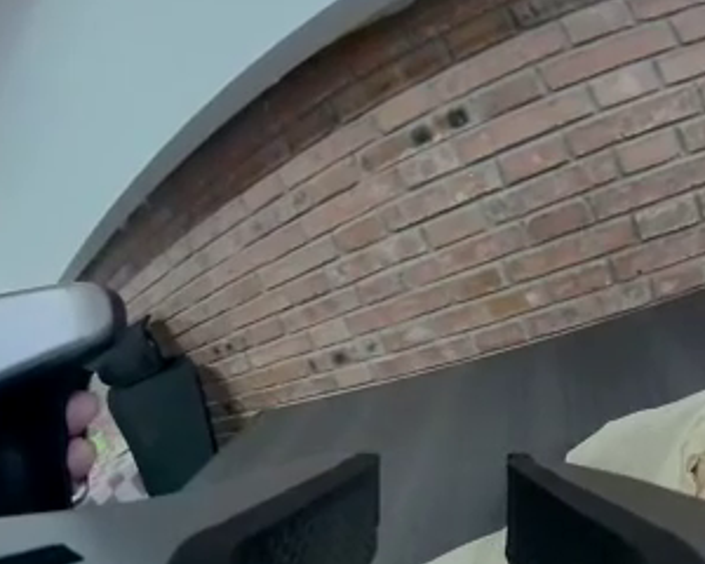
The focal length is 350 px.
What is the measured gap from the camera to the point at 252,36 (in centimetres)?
53.5

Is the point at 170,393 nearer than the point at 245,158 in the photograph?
No

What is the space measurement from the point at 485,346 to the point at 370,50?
603 mm

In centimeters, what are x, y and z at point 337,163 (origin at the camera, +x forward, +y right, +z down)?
(68.1, -3.4, -22.9)

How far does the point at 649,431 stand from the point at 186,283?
3.480 feet

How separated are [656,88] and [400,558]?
2.476 ft

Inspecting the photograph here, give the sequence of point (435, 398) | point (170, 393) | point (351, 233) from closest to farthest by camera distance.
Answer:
point (435, 398)
point (351, 233)
point (170, 393)

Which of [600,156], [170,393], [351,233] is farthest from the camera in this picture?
[170,393]

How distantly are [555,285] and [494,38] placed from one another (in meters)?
0.441

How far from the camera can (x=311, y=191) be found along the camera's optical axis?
726 mm

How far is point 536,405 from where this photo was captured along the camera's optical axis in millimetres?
448

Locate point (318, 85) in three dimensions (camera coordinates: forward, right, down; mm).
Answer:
(648, -77, -375)

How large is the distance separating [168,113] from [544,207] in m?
0.739

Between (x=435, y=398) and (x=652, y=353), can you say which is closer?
(x=652, y=353)

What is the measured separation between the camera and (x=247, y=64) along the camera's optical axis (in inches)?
21.83

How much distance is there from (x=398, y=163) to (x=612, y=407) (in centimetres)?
52.4

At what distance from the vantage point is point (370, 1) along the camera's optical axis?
1.563 feet

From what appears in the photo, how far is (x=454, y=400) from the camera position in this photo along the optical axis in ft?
1.898

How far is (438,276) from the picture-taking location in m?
0.658

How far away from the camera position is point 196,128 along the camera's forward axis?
0.682 metres

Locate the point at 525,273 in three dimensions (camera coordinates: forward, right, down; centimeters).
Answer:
(58.0, 30.5, -1.5)

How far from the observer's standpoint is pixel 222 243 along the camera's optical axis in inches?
34.85
